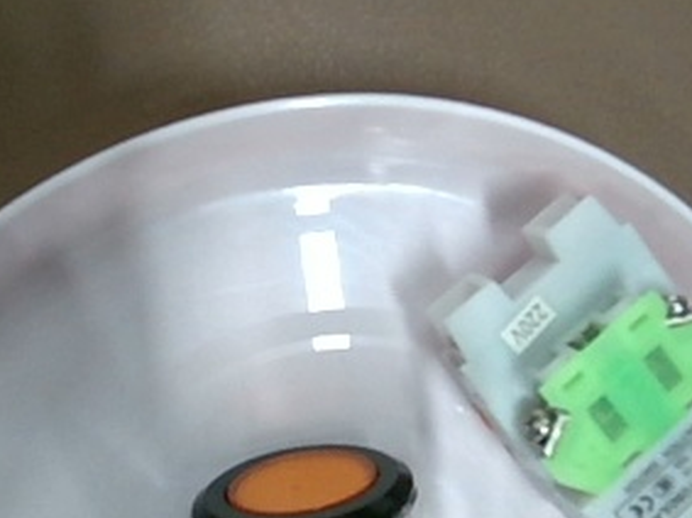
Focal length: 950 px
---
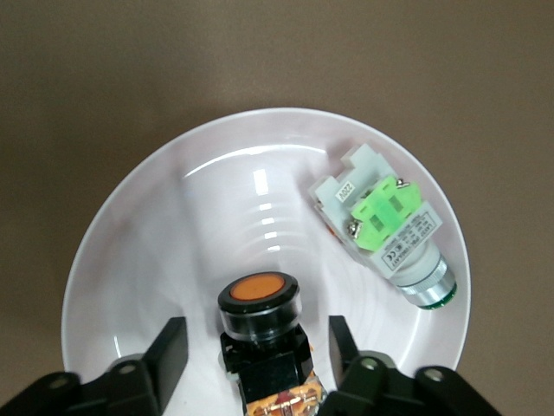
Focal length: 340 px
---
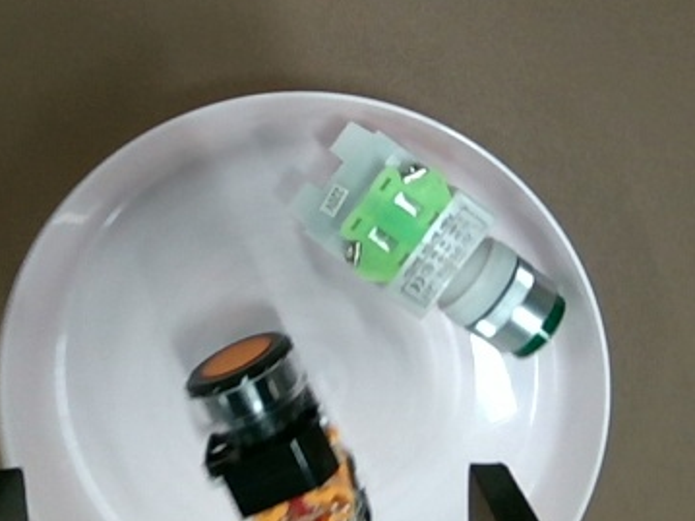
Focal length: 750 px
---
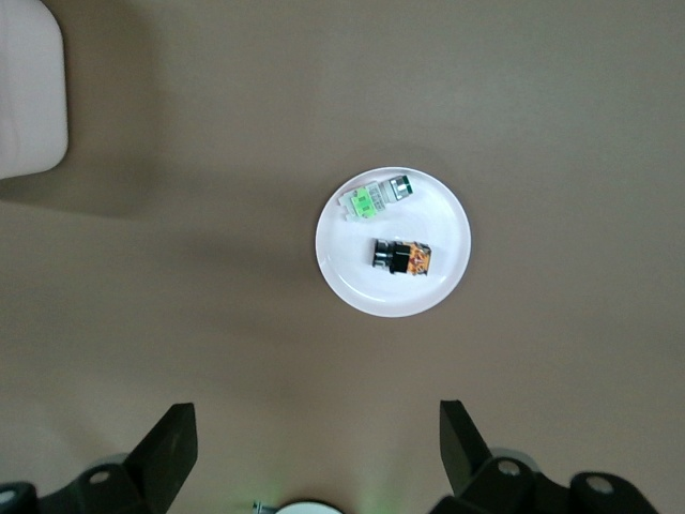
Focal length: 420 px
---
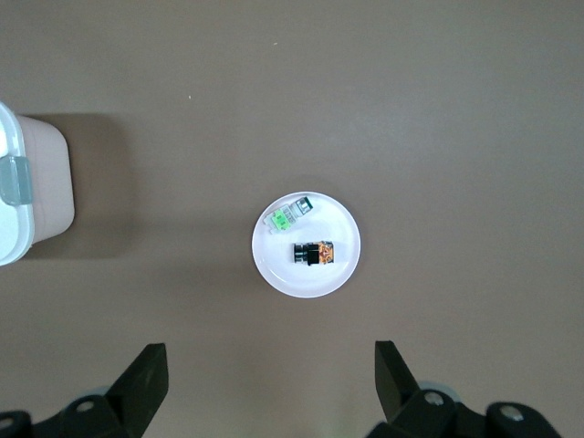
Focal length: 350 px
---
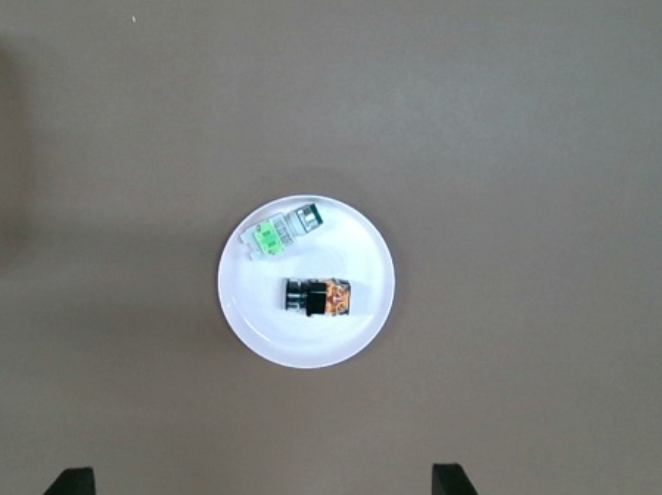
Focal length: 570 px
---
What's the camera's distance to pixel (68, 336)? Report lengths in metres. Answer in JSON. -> {"value_m": 0.617}
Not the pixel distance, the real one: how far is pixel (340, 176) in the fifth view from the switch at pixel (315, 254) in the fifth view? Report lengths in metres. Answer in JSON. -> {"value_m": 0.139}
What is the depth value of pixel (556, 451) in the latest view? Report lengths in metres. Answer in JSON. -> {"value_m": 0.647}
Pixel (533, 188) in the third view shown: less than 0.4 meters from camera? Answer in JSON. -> {"value": true}
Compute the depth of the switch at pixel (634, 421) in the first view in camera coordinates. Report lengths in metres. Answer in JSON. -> {"value_m": 0.146}
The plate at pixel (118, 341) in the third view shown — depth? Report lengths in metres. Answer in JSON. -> {"value_m": 0.237}
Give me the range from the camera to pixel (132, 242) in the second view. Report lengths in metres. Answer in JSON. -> {"value_m": 0.141}
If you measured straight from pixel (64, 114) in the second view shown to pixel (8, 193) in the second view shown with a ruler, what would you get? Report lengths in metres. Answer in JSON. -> {"value_m": 0.039}
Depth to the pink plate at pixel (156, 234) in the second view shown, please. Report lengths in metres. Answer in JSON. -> {"value_m": 0.144}
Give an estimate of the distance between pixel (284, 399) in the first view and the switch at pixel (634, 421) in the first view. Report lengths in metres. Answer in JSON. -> {"value_m": 0.057}
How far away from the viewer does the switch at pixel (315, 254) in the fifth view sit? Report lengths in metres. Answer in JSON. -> {"value_m": 0.593}
